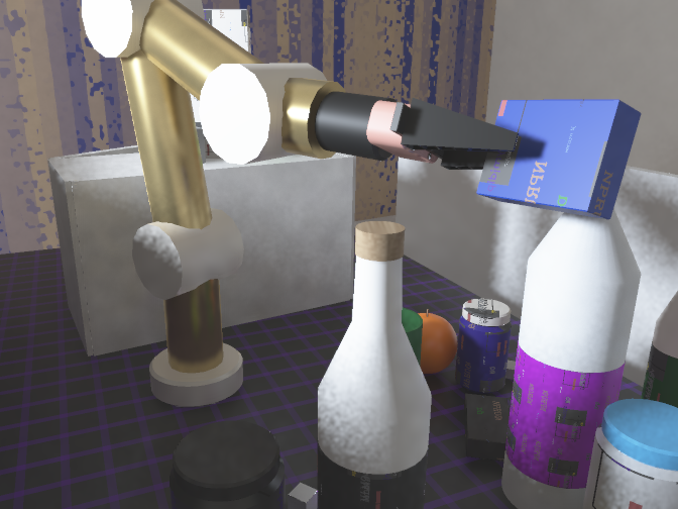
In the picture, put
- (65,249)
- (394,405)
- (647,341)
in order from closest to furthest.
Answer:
(394,405) < (65,249) < (647,341)

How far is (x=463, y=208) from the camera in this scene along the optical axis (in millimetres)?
1378

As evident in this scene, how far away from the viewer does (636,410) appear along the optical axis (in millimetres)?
460

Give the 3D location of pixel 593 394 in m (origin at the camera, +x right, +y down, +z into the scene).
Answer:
(0.211, 0.116, 0.500)

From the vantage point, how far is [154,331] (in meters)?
0.861

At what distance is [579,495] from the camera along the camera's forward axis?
533mm

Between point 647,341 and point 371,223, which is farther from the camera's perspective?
point 647,341

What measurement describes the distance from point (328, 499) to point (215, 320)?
35.7cm

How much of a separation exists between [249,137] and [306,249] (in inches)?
17.67

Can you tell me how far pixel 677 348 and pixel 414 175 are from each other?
1.004 meters

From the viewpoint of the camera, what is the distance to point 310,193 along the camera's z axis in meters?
0.934

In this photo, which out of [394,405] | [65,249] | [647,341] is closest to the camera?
[394,405]

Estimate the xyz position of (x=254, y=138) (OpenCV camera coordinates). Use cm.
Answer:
(-7.4, -10.2, 51.8)

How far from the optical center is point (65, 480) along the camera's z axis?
1.900 ft

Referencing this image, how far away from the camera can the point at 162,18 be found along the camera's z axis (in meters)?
0.590

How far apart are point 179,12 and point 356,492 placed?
48.4 centimetres

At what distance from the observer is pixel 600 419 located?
511 millimetres

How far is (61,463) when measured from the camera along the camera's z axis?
604 mm

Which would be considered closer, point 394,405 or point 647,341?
point 394,405

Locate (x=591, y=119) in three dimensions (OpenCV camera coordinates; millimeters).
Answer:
(167, -89, 398)

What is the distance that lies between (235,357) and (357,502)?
40.2cm

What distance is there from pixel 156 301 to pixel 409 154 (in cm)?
51.0
